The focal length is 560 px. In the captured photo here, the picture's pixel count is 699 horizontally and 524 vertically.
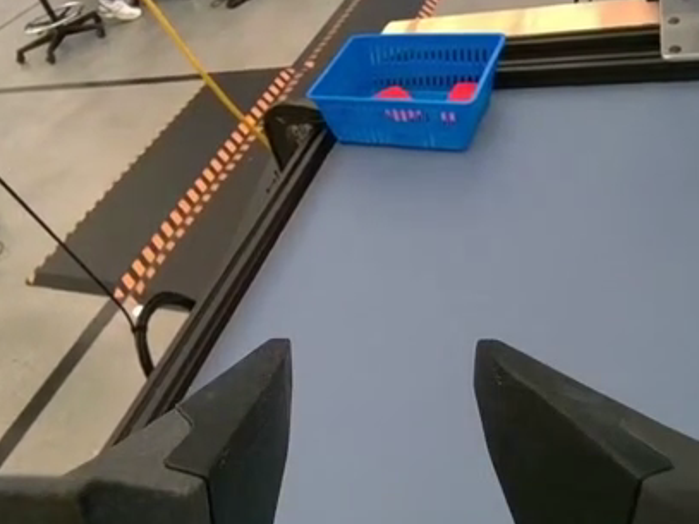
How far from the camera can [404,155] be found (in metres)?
0.500

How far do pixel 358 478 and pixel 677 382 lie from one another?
0.177 metres

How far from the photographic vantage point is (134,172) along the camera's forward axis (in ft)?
7.746

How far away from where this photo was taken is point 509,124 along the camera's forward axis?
0.494 m

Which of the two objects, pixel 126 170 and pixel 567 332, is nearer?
pixel 567 332

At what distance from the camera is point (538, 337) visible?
1.103 feet

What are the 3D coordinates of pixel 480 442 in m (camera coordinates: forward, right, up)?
(0.298, 0.070, -0.097)

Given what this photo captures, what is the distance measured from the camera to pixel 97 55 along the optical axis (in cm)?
359.2

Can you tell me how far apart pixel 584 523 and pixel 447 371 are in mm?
270

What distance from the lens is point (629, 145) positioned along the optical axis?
438 mm

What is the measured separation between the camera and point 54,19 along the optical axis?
3.901 meters

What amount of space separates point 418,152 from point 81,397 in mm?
1398

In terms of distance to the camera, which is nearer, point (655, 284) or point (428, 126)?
point (655, 284)

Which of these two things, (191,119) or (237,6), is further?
(237,6)

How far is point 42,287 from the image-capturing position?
1.947 metres

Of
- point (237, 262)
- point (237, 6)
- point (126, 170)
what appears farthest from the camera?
point (237, 6)

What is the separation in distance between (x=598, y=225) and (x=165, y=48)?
11.456ft

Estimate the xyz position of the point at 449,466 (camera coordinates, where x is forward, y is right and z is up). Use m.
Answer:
(0.292, 0.052, -0.108)

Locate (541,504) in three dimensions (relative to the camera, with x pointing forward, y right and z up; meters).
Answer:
(0.079, 0.027, -0.035)

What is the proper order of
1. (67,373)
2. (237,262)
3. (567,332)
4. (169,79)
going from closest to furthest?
(567,332), (237,262), (67,373), (169,79)

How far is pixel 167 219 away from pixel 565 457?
6.881 ft

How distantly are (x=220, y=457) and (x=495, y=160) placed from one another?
1.430 feet

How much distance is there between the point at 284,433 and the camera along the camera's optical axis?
9.9 centimetres
